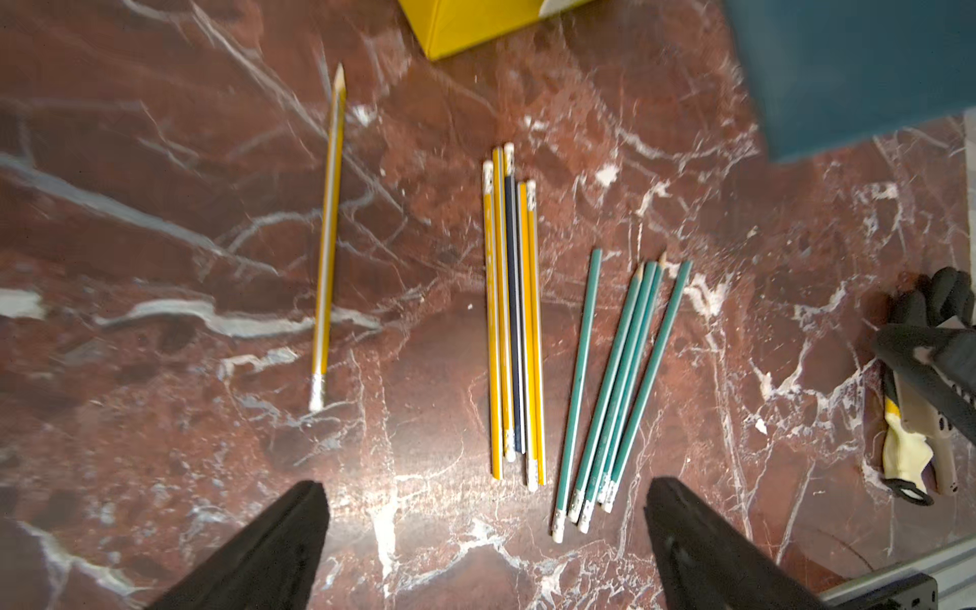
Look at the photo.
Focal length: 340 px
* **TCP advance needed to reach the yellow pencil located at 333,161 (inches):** 5.6
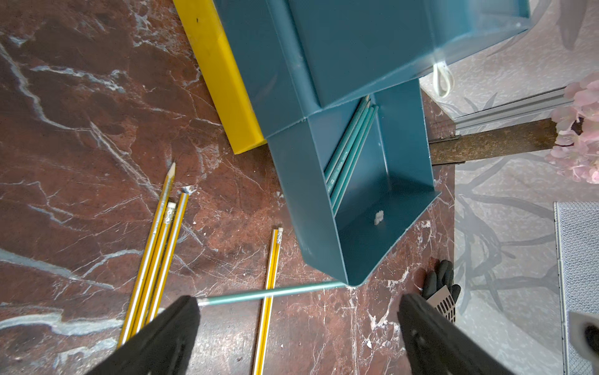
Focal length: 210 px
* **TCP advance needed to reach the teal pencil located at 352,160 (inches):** 6.8
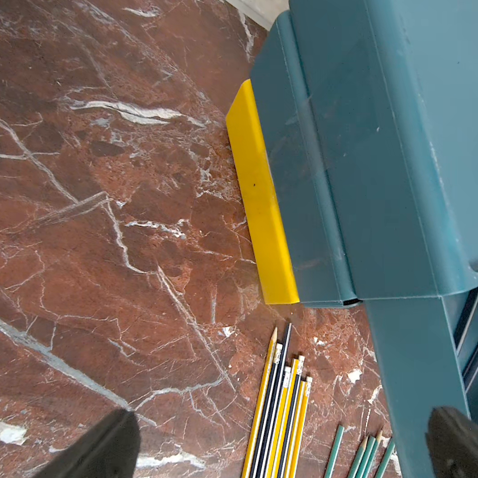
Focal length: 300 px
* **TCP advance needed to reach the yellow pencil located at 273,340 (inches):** 7.6
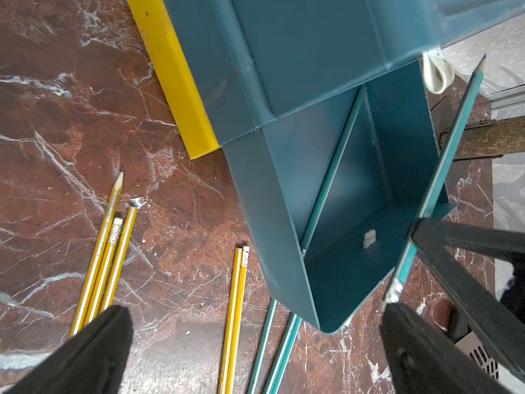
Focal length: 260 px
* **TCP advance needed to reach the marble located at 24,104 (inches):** 5.6
